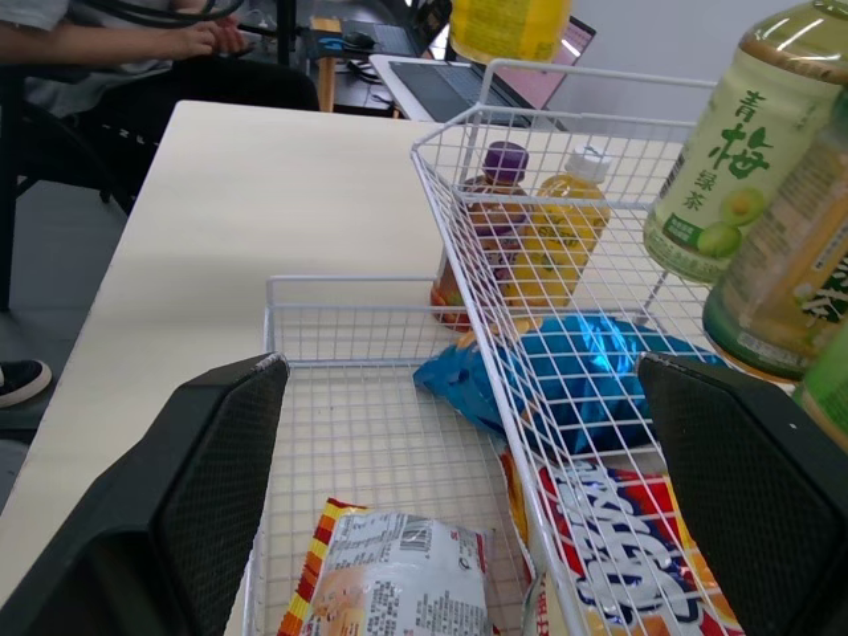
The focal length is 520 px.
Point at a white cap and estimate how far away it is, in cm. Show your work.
Pixel: (587, 164)
Edges: (570, 155), (607, 171)
Span in the image = sqrt((607 - 570)^2 + (171 - 155)^2) = 40 px
Real span ≈ 2.9 cm
Distance from the camera = focal length * real span / span in the image = 520 * 2.9 / 40 = 37.7 cm
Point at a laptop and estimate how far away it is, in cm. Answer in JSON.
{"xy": [445, 89], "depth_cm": 116.5}
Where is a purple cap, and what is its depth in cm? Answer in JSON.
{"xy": [505, 164], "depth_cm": 31.5}
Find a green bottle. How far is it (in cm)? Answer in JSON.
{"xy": [773, 100], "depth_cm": 20.6}
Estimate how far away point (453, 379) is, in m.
0.255
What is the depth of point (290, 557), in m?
0.270
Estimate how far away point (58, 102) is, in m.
1.007
